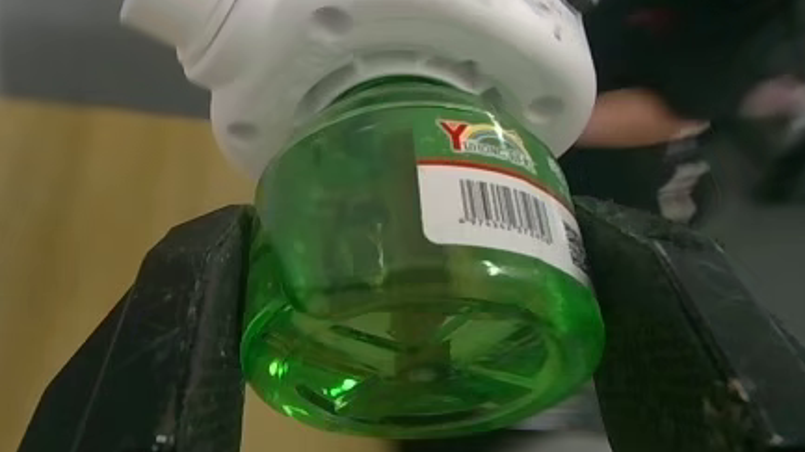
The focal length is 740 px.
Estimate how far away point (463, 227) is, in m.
0.074
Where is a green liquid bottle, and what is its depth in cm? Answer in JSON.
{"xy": [421, 304], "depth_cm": 7.3}
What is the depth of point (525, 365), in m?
0.081
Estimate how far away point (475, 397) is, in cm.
8.7
